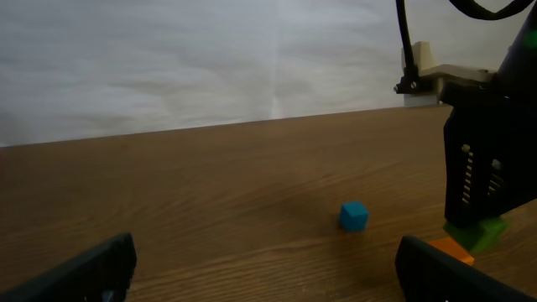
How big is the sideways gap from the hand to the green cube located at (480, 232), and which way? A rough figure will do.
15 cm to the right
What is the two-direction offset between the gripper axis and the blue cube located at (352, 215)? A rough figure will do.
10 cm to the right; 15 cm down
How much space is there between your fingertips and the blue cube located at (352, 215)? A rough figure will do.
approx. 28 cm
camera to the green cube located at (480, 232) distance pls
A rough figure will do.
approx. 19 cm
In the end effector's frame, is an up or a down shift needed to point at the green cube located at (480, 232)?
down
